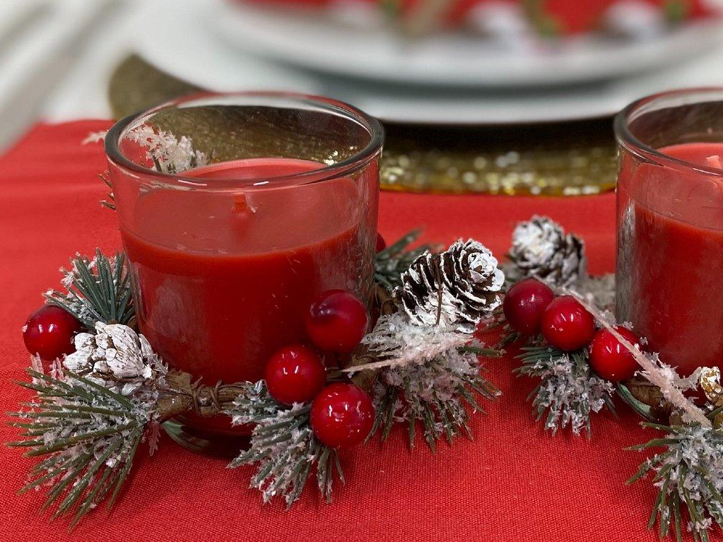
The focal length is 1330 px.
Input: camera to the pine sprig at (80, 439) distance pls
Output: 31.8 cm
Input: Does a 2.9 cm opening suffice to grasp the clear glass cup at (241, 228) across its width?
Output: No
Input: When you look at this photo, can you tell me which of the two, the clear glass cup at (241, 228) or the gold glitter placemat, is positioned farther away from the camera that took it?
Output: The gold glitter placemat
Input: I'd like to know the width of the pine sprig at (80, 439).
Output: 3.6 cm
